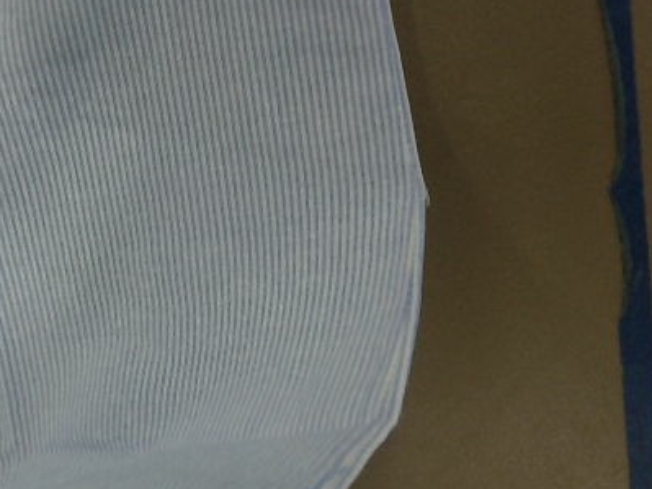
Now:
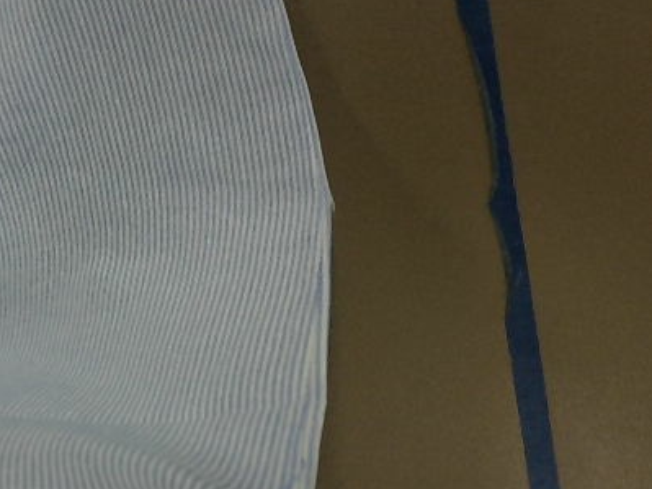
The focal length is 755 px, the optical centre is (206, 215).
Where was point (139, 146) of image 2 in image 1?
[205, 107]
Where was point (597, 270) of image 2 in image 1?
out of view
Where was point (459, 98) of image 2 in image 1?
[580, 68]
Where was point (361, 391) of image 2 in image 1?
[443, 399]
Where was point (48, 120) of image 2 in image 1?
[102, 72]
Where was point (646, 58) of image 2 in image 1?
out of view
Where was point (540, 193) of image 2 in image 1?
out of view
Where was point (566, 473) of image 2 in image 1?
out of view
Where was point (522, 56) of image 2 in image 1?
out of view
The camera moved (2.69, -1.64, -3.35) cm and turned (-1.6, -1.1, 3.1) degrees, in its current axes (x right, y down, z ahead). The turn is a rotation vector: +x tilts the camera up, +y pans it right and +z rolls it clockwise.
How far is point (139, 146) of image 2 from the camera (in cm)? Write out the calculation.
In image 1: (205, 107)
Lens distortion: small
With the camera's turn undone = (205, 107) rotated by (1.6, 1.1, -3.1) degrees = (213, 85)
Parallax in x = 213 − 139 = 74 px
Pixels from centre = 213 − 206 = 7 px
Depth = (focal length × move right − pixels from centre × move ahead) ÷ parallax = (755 × 2.69 − 7 × (-3.35)) ÷ 74 = (2030.95 − (-23.45)) ÷ 74 = 2054.4 ÷ 74 = 27.8 cm
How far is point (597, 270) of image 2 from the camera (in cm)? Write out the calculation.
In image 1: out of view, so can't triangulate
Estimated depth ≈ 25.0 cm
